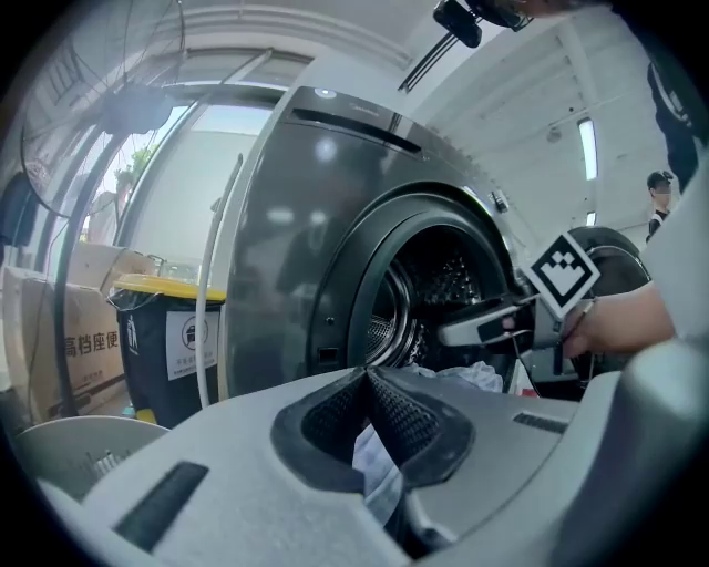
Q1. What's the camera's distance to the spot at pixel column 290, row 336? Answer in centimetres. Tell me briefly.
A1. Depth: 12.5cm.

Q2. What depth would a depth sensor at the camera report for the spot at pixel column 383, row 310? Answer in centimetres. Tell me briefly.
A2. Somewhere near 70.4cm.

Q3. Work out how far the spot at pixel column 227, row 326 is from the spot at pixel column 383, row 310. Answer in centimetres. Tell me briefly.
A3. Around 63.7cm, point to point.

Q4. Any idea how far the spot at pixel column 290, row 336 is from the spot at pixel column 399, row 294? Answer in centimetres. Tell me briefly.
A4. My estimate is 65.6cm.

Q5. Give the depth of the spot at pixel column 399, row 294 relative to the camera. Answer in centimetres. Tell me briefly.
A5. Looks like 73.7cm.

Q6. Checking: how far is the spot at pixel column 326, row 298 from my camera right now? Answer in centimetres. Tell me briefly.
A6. The spot at pixel column 326, row 298 sits about 14.1cm away.

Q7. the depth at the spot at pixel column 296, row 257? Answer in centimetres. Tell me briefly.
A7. Close to 13.1cm.

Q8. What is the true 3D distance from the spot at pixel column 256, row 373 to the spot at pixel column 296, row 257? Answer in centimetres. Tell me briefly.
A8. roughly 9.9cm

